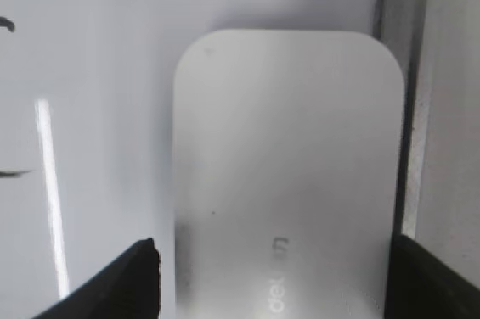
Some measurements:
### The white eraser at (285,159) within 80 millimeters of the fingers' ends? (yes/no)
Yes

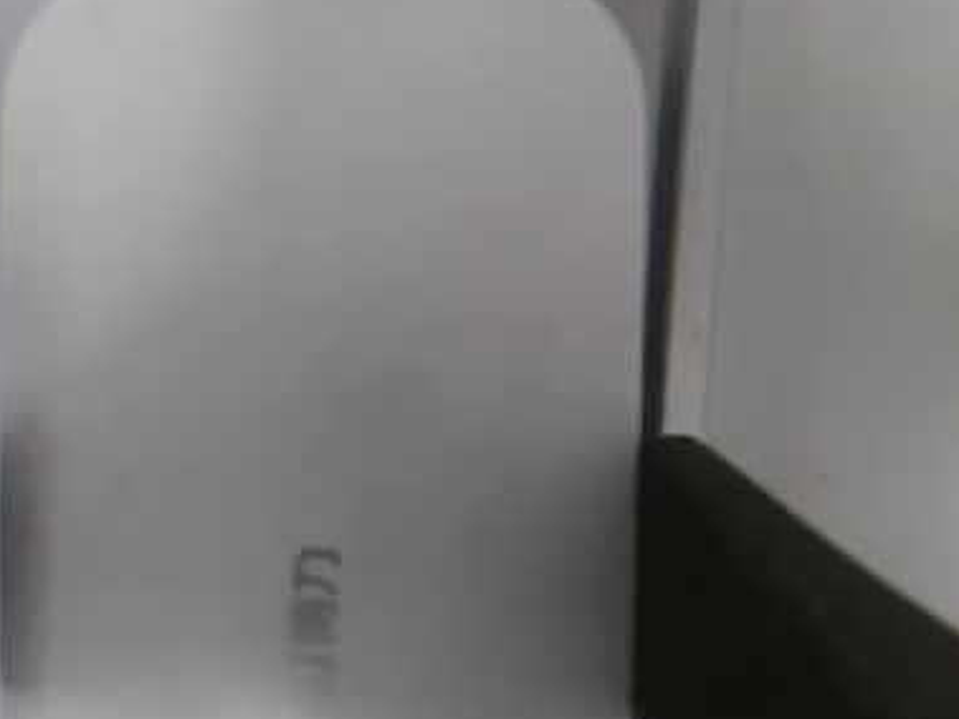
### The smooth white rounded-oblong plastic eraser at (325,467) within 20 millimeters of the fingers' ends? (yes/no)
Yes

